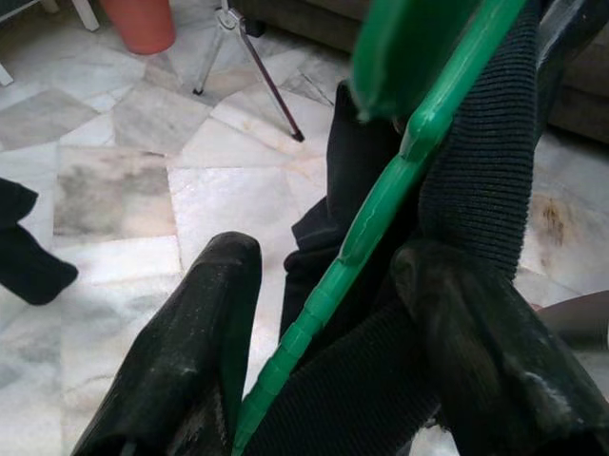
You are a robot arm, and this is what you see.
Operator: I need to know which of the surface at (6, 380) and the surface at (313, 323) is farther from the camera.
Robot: surface at (6, 380)
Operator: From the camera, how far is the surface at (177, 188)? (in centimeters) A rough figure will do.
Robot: 104
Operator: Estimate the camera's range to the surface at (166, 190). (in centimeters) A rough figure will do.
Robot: 103
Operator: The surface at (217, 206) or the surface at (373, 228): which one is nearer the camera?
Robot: surface at (373, 228)
